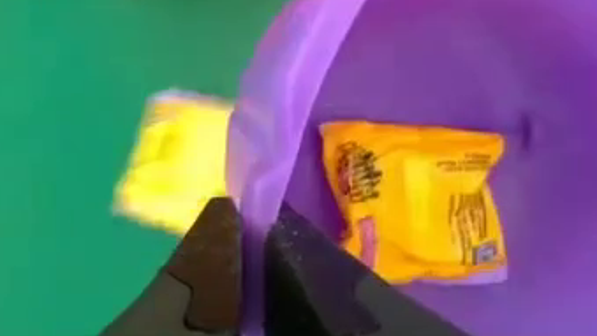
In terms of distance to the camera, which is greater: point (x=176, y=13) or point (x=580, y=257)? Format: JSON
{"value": "point (x=176, y=13)"}
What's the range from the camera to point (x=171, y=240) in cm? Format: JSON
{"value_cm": 33.2}
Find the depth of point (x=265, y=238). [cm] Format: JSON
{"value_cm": 8.9}
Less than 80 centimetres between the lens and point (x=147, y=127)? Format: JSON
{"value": true}
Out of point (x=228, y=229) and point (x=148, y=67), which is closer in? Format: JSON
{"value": "point (x=228, y=229)"}
